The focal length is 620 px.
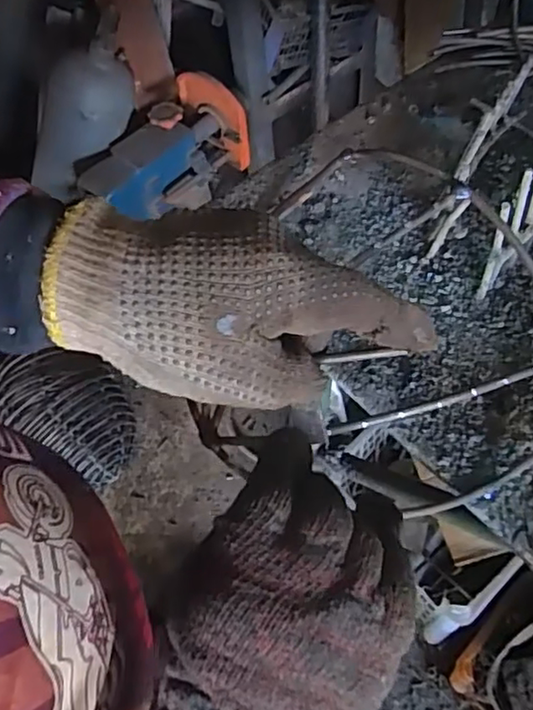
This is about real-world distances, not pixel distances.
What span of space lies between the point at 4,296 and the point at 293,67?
1.243 metres

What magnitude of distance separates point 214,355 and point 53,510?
11.1cm

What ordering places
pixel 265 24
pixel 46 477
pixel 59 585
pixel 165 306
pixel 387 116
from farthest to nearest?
pixel 265 24 → pixel 387 116 → pixel 46 477 → pixel 59 585 → pixel 165 306

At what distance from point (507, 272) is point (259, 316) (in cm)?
26.2

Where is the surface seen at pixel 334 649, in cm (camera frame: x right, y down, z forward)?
(2.7, 11.1, 24.9)

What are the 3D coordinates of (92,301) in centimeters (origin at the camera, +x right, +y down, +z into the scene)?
(-7.1, -2.2, 25.8)

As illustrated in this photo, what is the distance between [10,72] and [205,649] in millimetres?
1619

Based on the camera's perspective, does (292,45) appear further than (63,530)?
Yes

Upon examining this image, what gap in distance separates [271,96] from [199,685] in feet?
4.246

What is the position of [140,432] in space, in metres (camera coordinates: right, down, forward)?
(-0.268, 0.162, 1.375)

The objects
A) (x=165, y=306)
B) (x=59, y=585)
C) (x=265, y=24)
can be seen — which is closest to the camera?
(x=165, y=306)

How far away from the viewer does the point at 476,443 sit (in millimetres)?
382

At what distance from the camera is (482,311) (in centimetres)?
43.1

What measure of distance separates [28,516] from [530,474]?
275mm

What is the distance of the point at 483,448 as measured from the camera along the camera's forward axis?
381 mm

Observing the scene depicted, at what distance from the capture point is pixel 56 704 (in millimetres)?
266

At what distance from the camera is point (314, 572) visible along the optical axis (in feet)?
0.837

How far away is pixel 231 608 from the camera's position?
24.8 cm

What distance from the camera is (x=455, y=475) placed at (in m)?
0.374

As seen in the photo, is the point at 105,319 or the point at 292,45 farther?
the point at 292,45

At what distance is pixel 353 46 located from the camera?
143.6 cm

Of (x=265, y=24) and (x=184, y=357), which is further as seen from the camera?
(x=265, y=24)

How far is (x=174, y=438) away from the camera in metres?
1.369
